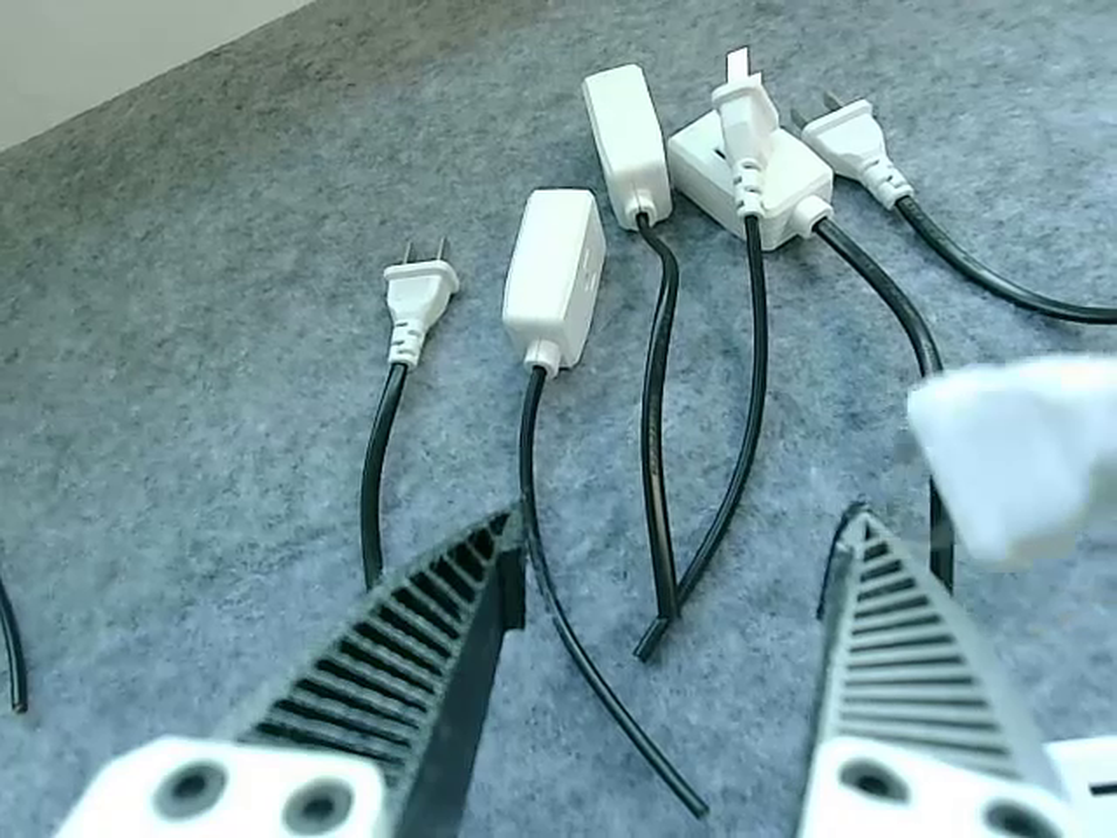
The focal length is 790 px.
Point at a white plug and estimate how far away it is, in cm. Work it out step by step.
Location: (618, 100)
Opposite edges: (598, 155), (662, 138)
Apparent size = sqrt((662 - 598)**2 + (155 - 138)**2) = 66 px
Actual size ~ 2.0 cm
Distance from the camera = focal length * actual size / apparent size = 790 * 2.0 / 66 = 23.9 cm
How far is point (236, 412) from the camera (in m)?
0.258
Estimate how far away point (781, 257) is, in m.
0.238
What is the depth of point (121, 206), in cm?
33.4
